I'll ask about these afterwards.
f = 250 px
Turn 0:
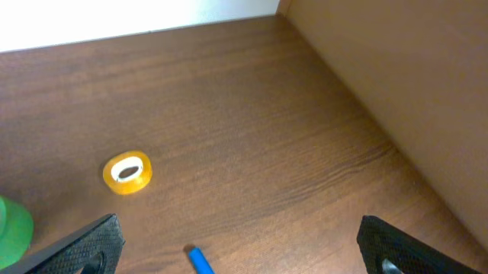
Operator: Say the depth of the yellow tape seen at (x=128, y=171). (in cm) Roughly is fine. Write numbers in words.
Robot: Thirty-four centimetres.
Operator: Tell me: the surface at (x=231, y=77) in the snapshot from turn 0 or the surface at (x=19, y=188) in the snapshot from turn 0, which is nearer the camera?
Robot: The surface at (x=19, y=188) in the snapshot from turn 0.
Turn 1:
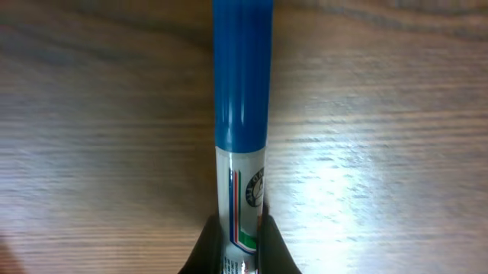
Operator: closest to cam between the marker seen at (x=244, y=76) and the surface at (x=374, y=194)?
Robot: The marker seen at (x=244, y=76).
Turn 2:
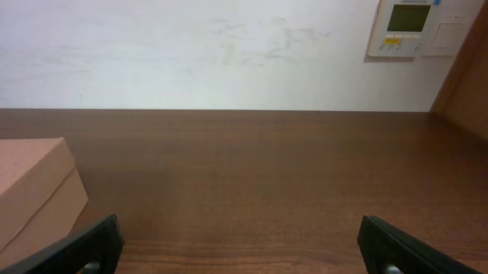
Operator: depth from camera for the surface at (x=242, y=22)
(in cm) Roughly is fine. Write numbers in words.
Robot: Fifty-four centimetres.
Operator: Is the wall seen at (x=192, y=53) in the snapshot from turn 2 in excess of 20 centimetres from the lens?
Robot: Yes.
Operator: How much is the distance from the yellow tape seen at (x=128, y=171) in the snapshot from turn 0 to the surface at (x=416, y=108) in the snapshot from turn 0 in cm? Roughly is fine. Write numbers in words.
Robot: Forty-five centimetres.
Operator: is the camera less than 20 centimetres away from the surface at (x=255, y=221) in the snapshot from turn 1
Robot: Yes.
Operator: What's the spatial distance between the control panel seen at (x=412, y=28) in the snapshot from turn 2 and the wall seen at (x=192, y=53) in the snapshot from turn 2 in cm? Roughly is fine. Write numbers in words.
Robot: Fifty centimetres.
